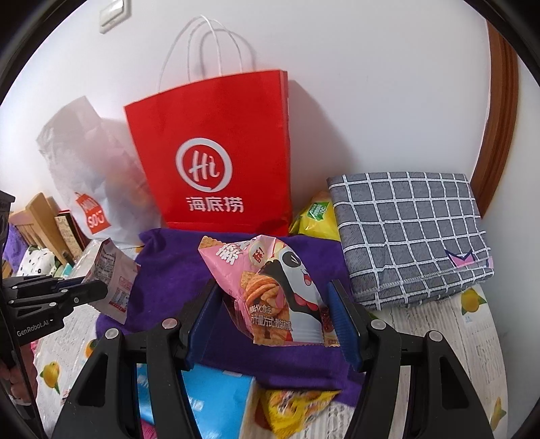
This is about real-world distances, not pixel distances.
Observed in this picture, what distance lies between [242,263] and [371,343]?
6.9 centimetres

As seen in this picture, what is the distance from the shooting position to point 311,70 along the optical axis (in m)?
0.26

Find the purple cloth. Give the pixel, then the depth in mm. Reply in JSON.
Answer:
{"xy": [162, 287], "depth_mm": 293}

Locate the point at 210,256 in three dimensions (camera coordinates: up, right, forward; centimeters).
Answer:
(-1.4, -3.4, 10.7)

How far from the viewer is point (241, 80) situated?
187mm

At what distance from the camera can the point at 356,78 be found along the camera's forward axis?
0.830 feet

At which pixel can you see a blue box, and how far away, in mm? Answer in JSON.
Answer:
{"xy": [209, 398], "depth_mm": 134}

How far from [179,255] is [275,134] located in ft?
0.84

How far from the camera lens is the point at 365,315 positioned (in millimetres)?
76

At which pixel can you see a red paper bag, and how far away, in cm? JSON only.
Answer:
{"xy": [216, 162], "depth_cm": 25.6}

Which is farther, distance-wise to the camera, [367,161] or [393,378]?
[367,161]

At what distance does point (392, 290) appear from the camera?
23.9 centimetres

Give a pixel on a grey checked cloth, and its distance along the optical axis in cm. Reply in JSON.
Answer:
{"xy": [408, 233], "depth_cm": 29.2}

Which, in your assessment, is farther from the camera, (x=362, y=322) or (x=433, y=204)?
(x=433, y=204)

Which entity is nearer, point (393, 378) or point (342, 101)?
point (393, 378)

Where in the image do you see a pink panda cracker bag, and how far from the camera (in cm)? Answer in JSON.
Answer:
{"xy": [277, 290], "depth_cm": 8.9}

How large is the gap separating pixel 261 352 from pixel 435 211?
37.4 centimetres

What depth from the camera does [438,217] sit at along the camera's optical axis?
29.8 centimetres

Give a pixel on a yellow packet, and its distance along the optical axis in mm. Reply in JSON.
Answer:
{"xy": [317, 216], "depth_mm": 333}

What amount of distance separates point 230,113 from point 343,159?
228 mm

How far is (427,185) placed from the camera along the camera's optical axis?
31.1cm

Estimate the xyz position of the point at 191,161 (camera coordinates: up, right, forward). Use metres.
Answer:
(0.094, -0.113, 0.258)

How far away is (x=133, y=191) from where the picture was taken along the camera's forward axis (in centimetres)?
30.9
